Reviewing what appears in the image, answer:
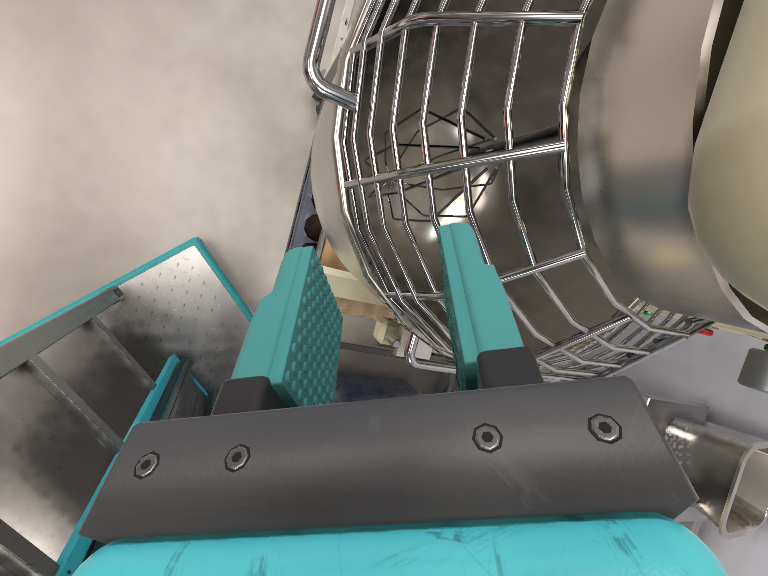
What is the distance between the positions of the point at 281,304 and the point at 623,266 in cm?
18.2

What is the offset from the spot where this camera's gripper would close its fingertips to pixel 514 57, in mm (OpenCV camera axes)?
(62, -106, 43)

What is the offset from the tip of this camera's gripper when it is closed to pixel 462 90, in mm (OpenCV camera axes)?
(39, -96, 54)

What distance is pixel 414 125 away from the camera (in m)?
0.607

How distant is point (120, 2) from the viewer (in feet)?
3.444

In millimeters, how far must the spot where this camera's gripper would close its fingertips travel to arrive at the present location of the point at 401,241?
512

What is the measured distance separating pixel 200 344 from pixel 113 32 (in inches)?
37.03

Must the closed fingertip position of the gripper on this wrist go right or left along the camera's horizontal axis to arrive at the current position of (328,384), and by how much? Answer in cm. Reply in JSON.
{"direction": "left", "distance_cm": 1.8}

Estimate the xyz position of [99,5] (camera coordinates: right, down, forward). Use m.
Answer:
(-0.803, -0.797, 1.035)

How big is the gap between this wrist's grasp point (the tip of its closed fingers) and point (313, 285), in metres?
0.028

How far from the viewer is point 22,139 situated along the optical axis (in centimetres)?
103.0

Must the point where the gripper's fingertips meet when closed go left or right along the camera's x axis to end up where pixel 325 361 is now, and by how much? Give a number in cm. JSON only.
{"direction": "left", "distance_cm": 1.9}

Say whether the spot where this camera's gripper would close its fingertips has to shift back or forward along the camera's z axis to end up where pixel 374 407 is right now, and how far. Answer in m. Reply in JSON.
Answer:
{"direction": "back", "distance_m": 0.065}

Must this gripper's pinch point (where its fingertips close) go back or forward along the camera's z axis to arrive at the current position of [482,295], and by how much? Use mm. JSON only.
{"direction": "back", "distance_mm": 42}

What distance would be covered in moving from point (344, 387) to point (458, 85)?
3.379 feet

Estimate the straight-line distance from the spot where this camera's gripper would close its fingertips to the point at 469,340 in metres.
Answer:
0.055

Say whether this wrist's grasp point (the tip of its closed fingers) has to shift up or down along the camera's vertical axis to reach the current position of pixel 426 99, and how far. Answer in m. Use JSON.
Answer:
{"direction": "up", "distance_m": 0.097}

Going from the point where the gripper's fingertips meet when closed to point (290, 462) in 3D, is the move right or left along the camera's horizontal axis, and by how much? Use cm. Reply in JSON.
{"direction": "left", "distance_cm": 1.6}

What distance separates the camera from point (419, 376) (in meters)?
1.626

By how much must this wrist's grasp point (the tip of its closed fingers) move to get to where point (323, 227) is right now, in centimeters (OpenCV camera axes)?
(-7.5, -7.1, 32.2)
